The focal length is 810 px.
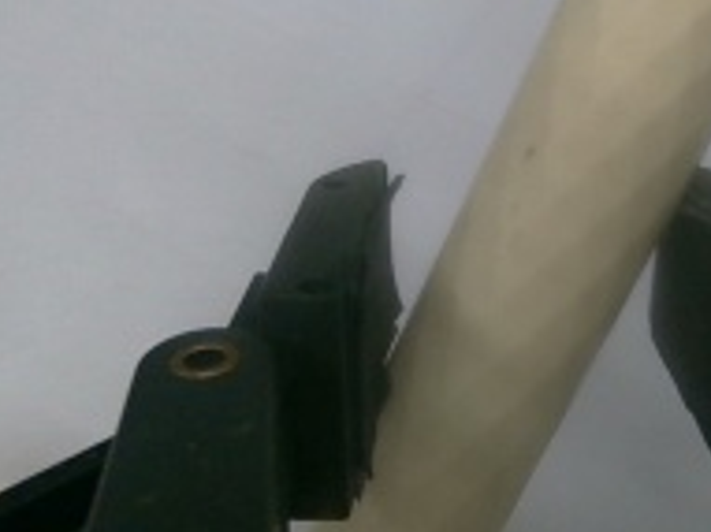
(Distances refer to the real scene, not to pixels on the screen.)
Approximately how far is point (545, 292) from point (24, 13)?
0.667 ft

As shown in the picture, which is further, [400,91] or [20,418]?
[400,91]

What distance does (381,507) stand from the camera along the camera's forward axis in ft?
0.312

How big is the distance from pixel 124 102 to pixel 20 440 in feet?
0.288

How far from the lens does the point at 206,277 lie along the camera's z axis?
0.191m

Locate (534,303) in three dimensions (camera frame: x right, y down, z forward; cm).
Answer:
(1.9, 0.4, 8.6)

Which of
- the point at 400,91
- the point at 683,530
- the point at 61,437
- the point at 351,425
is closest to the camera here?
the point at 351,425

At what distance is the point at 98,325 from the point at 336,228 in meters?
0.114

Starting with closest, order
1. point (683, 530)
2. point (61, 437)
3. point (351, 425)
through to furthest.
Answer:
point (351, 425), point (683, 530), point (61, 437)

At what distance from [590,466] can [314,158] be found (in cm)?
9.7

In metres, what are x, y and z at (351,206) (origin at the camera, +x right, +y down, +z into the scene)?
(0.000, -0.007, 0.094)

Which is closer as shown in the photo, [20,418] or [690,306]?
[690,306]

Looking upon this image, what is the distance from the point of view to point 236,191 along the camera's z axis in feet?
0.656

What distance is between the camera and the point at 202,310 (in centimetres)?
18.7

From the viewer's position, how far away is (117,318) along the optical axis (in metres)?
0.189

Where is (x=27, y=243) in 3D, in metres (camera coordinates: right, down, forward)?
(-0.076, -0.006, 0.201)

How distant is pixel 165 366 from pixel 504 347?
0.035 meters

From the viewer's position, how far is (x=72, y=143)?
21.3cm

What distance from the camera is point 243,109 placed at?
21.1 cm

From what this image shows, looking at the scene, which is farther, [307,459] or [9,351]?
[9,351]

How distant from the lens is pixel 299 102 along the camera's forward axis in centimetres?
20.9

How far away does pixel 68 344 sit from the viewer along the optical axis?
0.188 meters
